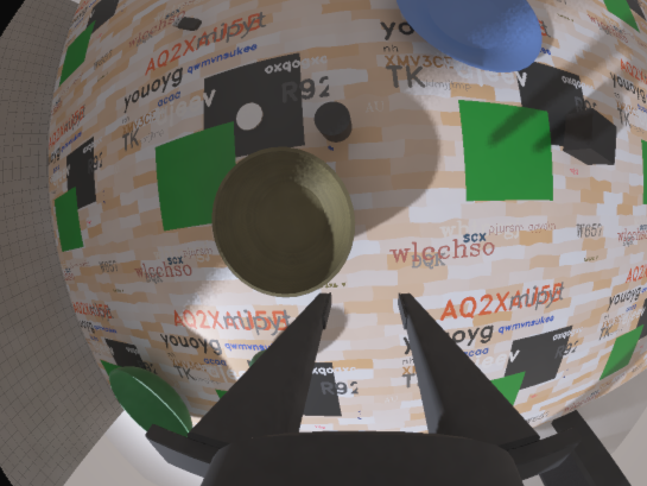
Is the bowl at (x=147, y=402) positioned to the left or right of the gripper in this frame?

left

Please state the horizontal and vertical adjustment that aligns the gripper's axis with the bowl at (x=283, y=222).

left 2.7 inches / up 1.3 inches

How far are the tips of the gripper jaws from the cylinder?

about 4.8 inches

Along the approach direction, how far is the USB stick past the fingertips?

about 2.9 inches

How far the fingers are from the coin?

about 7.1 inches

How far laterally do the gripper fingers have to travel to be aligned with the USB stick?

left 7.4 inches

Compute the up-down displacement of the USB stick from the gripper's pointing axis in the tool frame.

up 10.2 inches

